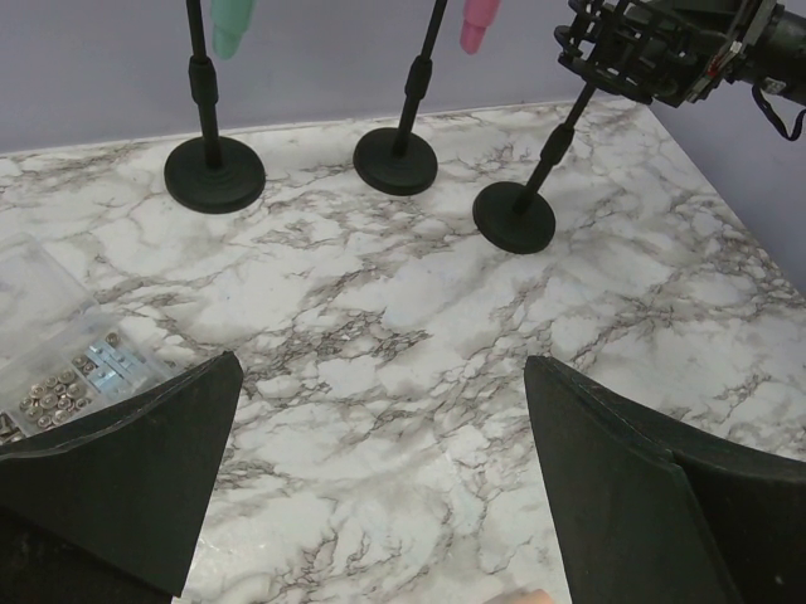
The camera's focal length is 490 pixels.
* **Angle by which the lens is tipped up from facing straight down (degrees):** 33
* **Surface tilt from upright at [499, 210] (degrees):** 88
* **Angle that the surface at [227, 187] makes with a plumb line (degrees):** 82
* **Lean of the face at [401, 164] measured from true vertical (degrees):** 85
